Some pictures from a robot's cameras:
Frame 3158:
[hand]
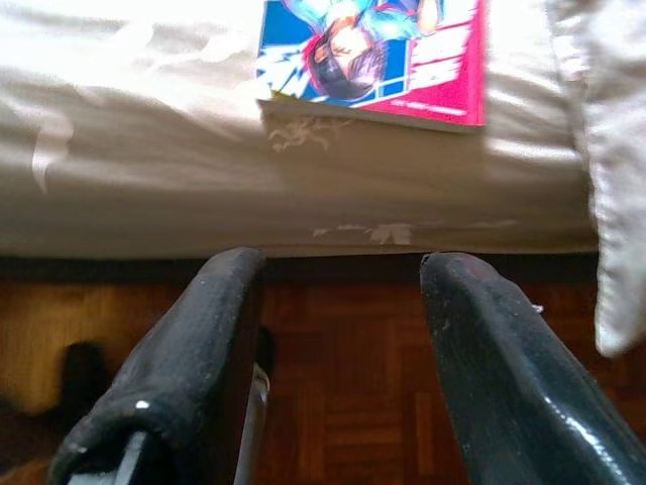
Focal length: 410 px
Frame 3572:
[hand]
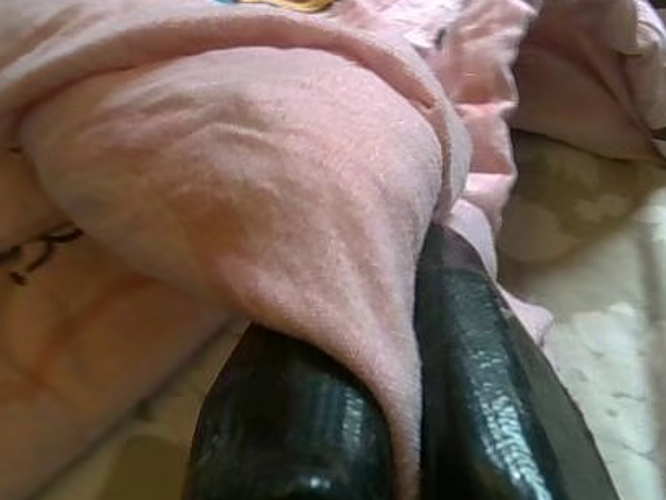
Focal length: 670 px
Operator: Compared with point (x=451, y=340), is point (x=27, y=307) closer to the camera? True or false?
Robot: False.
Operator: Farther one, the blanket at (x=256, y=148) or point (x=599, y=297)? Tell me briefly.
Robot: Probably point (x=599, y=297).
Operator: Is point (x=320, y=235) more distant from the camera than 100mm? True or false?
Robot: False.
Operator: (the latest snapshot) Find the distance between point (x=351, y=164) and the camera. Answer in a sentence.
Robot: I'd estimate 69mm.
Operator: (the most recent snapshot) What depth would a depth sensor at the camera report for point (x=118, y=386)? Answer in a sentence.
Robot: It's roughly 300mm from the lens.
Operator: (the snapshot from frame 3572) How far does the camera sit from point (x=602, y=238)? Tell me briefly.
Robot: Maybe 398mm.
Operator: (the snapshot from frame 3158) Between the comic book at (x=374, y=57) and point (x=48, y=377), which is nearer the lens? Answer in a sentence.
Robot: The comic book at (x=374, y=57) is closest.
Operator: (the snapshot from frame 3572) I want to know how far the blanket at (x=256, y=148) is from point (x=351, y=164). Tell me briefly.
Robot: Just about 11mm.
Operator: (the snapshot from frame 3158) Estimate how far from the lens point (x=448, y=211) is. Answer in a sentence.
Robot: It's roughly 289mm from the lens.
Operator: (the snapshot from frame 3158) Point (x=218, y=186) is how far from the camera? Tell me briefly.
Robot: About 267mm from the camera.
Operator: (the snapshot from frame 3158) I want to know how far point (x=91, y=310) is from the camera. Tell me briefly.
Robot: 656mm, roughly.
